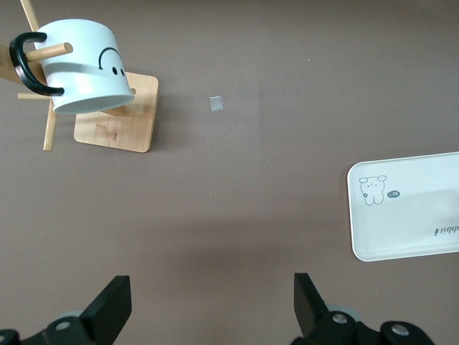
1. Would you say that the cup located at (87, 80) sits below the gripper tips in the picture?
No
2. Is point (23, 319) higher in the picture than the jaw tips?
No
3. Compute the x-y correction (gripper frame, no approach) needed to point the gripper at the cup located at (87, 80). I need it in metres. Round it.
Left 0.15 m, up 0.15 m
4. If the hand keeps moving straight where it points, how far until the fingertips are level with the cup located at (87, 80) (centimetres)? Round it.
About 15 cm
